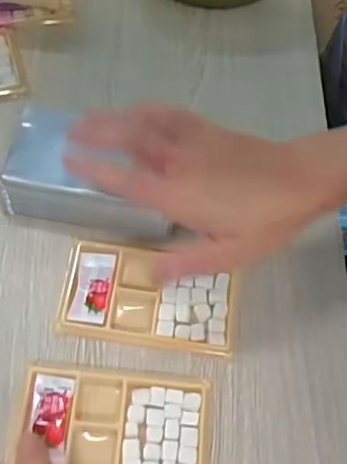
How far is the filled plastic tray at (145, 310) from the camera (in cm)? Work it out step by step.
Endpoints: (63, 287), (235, 315)
True size ≈ 13.5 cm
Apparent size = √((235 − 63)² + (315 − 287)²) = 174 px
Focal length ≈ 540 px
Distance = focal length × true size ÷ apparent size = 540 × 13.5 ÷ 174 = 41.9 cm
